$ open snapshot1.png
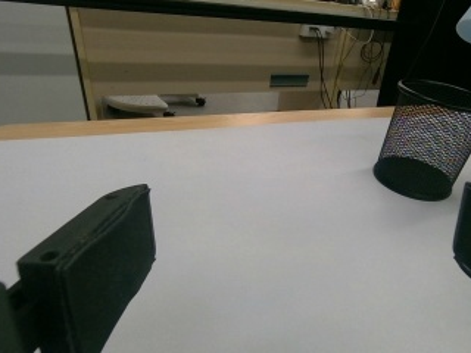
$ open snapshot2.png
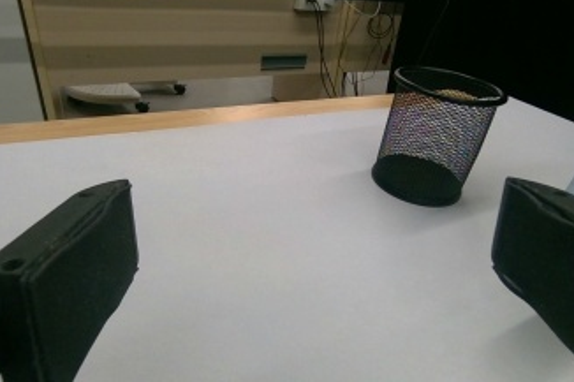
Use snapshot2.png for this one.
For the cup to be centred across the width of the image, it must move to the left.
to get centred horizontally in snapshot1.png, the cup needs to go left.
